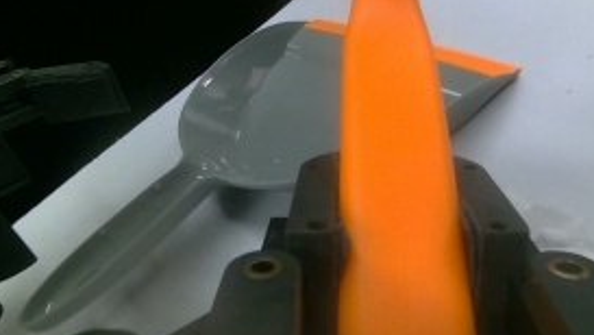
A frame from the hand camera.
the spot at pixel (547, 323) camera range ... 2.3 inches
the spot at pixel (212, 101) depth from viewpoint ... 12.3 inches
the spot at pixel (462, 201) vs the spot at pixel (227, 220) nearer ... the spot at pixel (462, 201)
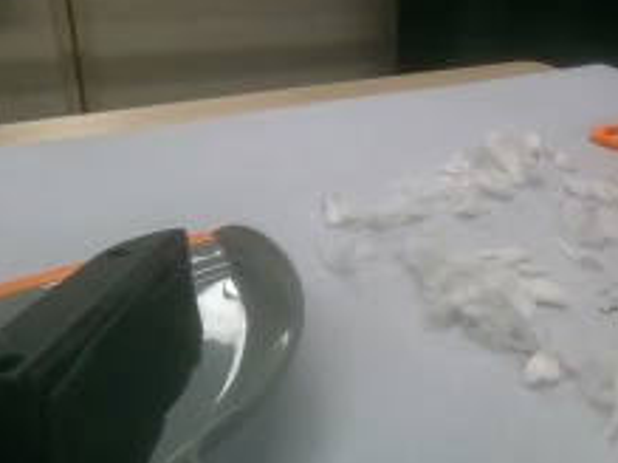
the spot at pixel (557, 60) camera range ... 51.8 inches
the spot at pixel (382, 114) depth from viewpoint ... 19.2 inches
the spot at pixel (376, 416) vs the spot at pixel (207, 204) nearer ... the spot at pixel (376, 416)
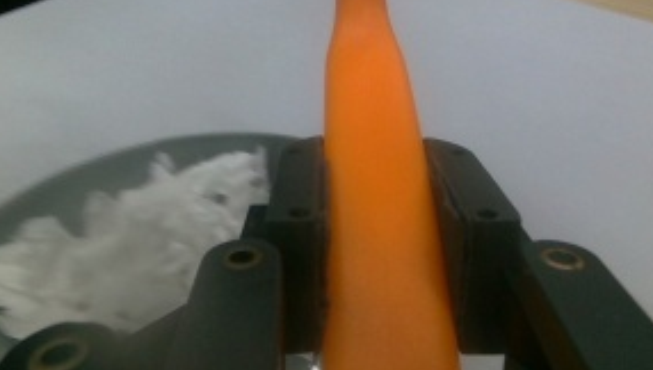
the spot at pixel (446, 117) camera range ... 10.0 inches
the spot at pixel (508, 39) depth from viewpoint ... 11.9 inches
the spot at pixel (430, 204) vs the spot at pixel (288, 83) nearer ... the spot at pixel (430, 204)
